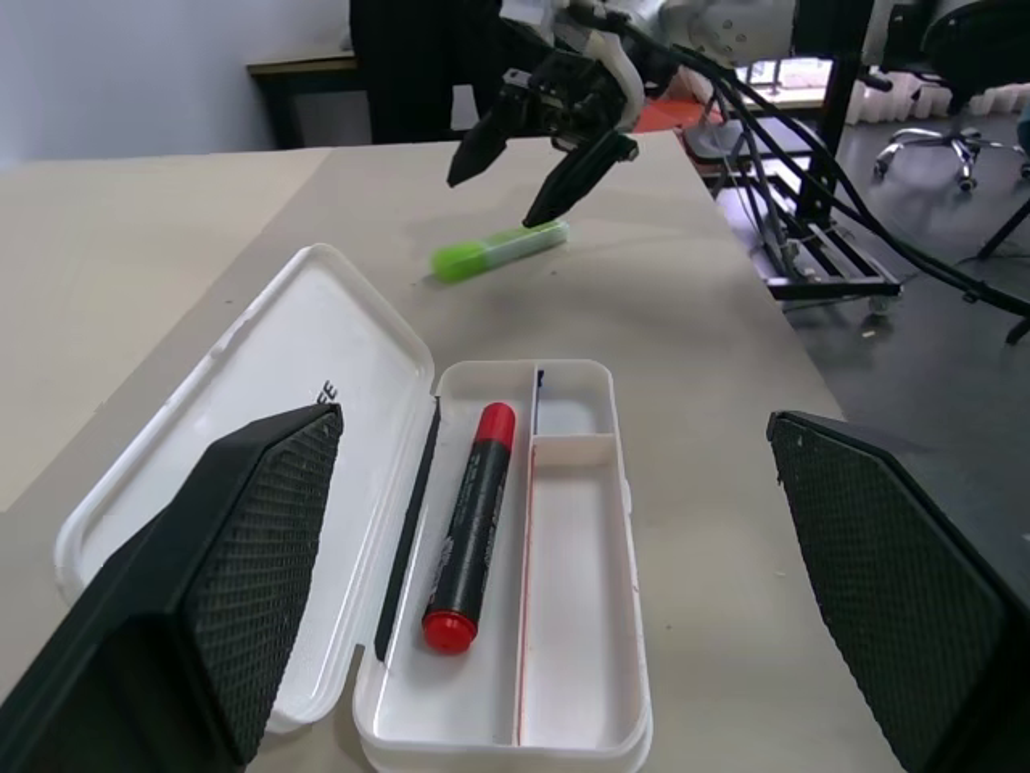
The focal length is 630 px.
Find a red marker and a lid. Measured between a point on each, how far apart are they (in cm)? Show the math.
Red marker: at (448, 620), depth ≈ 21.4 cm
Lid: at (319, 337), depth ≈ 27.7 cm
Offset across the image ≈ 12.0 cm
Depth offset = 27.7 - 21.4 = 6.3 cm
Distance = √(offset across the image² + depth offset²) = √(12.0² + 6.3²) = 13.6 cm
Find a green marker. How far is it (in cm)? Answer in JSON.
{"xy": [459, 261], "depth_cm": 44.5}
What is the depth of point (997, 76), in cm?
32.1
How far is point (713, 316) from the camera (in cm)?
38.7
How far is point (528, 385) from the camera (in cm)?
33.6
